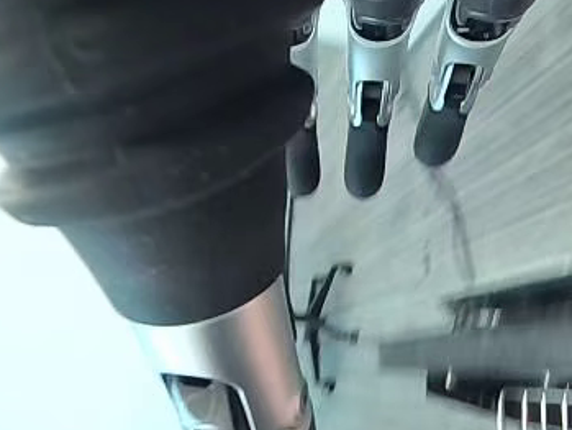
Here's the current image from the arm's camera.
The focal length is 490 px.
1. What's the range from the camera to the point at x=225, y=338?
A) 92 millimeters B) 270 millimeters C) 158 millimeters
A
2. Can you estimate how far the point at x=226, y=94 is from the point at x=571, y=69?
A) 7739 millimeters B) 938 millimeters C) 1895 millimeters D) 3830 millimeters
B
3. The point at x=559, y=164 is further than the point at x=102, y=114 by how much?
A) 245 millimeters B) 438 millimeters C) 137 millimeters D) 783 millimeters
D
